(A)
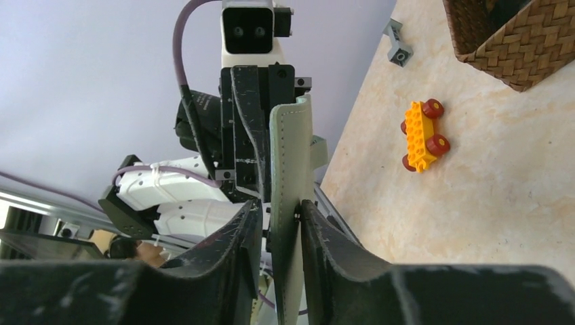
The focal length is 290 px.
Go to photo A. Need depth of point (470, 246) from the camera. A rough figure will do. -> 301 mm
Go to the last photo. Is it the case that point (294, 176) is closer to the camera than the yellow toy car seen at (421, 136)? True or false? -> True
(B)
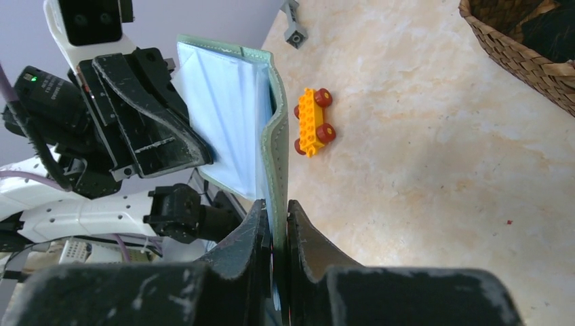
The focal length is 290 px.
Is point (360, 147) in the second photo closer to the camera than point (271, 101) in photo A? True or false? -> False
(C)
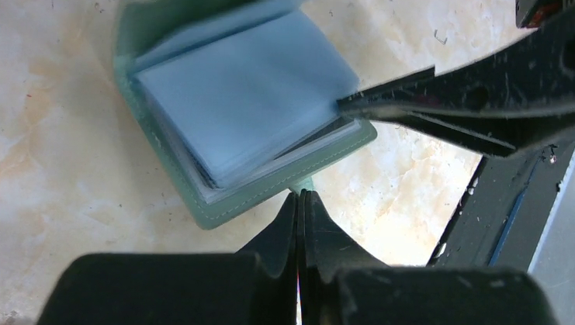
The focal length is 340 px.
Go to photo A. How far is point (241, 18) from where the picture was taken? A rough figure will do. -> 234 mm
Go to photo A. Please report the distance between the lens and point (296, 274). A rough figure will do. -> 140 mm
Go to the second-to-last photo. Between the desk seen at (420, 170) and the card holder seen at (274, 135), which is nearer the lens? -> The card holder
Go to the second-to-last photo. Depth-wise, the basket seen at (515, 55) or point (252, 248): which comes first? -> Point (252, 248)
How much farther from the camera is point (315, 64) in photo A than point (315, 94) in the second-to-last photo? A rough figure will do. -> 316 mm
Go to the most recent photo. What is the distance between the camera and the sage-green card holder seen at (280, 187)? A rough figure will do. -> 147 mm
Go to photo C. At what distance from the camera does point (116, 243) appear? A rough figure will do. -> 158 mm
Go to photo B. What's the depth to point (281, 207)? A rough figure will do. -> 98 mm
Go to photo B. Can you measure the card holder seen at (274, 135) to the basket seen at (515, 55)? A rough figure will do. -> 212 mm
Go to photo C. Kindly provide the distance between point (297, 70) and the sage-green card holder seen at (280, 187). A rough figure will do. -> 57 mm
